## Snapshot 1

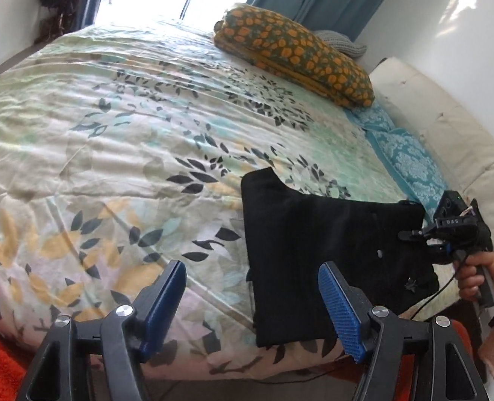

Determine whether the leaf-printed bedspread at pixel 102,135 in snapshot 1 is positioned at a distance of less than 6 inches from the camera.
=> no
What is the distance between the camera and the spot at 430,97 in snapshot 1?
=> ~39.3 inches
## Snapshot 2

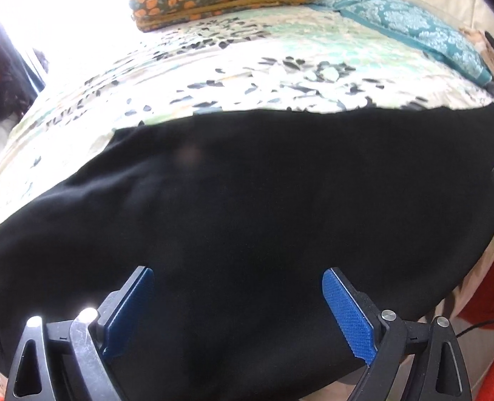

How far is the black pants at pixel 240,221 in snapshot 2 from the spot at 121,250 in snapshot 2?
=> ~3.4 inches
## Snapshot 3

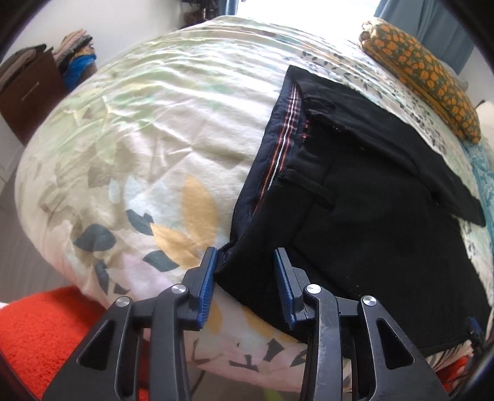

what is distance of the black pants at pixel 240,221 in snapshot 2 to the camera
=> ~5.5 inches
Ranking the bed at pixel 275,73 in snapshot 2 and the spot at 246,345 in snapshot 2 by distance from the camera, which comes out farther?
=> the bed at pixel 275,73 in snapshot 2
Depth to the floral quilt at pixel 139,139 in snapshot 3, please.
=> ~6.5 inches
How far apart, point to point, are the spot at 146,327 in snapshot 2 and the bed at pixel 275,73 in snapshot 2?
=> ~13.6 inches
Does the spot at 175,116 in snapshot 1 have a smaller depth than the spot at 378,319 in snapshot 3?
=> no
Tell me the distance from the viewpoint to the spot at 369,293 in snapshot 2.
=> ~4.3 inches
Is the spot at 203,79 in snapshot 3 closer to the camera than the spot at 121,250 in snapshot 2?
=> no
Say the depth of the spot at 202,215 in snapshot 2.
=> ~5.6 inches
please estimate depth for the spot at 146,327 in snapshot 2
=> ~4.1 inches
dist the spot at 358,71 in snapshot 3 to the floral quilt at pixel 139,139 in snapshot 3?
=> ~22.9 inches
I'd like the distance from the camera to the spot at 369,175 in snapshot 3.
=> ~6.3 inches
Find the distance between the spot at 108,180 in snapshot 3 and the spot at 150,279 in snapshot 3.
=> ~3.9 inches
